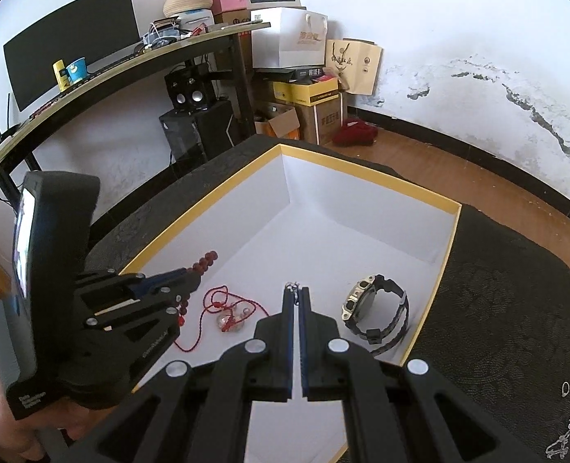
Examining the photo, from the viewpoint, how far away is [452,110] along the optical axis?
107.2 centimetres

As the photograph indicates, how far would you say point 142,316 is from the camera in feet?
0.419

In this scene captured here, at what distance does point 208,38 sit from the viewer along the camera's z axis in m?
0.603

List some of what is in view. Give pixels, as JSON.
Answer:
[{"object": "silver chain", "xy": [562, 442]}, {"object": "loose ring", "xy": [566, 389]}]

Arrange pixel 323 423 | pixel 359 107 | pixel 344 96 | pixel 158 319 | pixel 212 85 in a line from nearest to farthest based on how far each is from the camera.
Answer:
pixel 158 319 < pixel 323 423 < pixel 212 85 < pixel 344 96 < pixel 359 107

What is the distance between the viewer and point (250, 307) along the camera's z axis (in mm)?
286

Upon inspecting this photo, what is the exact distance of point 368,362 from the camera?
0.066 m

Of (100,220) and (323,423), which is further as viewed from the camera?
(100,220)

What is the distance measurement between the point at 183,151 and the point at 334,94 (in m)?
0.845

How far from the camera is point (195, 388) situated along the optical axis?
62mm

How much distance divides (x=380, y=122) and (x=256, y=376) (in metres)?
1.727

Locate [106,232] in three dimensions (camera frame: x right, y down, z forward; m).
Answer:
(-1.016, 0.004, 1.166)

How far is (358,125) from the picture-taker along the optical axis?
1.344 metres

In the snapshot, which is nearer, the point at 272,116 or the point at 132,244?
the point at 132,244

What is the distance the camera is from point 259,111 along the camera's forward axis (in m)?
1.322

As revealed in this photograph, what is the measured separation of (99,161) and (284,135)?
3.181 ft

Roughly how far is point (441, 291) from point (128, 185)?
143.8cm

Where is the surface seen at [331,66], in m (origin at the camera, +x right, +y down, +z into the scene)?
(0.277, -1.023, 1.293)
